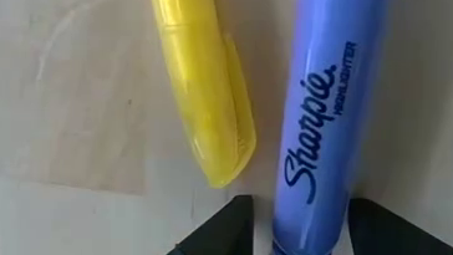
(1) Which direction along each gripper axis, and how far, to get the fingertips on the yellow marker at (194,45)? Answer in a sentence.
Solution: Using the gripper's own axes, the move from the fingertips to the yellow marker at (194,45) is 2.6 cm left, 4.7 cm up and 1.4 cm back.
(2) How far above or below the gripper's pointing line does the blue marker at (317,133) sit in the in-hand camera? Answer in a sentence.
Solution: The gripper's vertical error to the blue marker at (317,133), expressed in its own frame, is 3.1 cm up.
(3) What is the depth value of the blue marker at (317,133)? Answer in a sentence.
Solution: The estimated depth of the blue marker at (317,133) from the camera is 8.1 cm.
